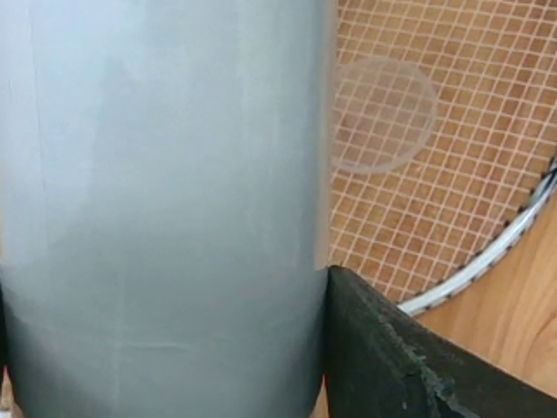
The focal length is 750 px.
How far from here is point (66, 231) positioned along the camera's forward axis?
0.107m

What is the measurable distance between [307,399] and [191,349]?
2.9cm

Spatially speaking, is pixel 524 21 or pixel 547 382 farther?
pixel 524 21

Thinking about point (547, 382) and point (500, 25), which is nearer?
point (547, 382)

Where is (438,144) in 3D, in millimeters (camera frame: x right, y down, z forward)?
(78, -32, 388)

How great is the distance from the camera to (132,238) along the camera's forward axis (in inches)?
4.18

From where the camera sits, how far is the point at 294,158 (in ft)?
0.368

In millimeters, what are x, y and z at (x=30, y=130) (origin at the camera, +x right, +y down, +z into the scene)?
(-36, -11, 104)

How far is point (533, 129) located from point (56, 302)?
1.026 ft

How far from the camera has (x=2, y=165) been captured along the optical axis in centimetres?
11.0

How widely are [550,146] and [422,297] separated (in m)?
0.096

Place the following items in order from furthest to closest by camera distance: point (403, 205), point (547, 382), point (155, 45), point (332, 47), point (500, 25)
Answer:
point (500, 25), point (403, 205), point (547, 382), point (332, 47), point (155, 45)

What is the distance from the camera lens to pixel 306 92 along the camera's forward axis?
0.111 meters

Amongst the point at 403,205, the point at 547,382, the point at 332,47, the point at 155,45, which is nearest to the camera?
the point at 155,45

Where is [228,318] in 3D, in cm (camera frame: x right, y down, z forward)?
(-0.8, 1.6, 11.3)

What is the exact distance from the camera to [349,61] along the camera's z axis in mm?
427

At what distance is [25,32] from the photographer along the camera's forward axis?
99mm

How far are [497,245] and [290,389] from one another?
0.805 ft

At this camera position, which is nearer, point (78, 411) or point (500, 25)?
point (78, 411)

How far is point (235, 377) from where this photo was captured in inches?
4.61

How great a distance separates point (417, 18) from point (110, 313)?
1.155 feet

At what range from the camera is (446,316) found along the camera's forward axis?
0.351 m
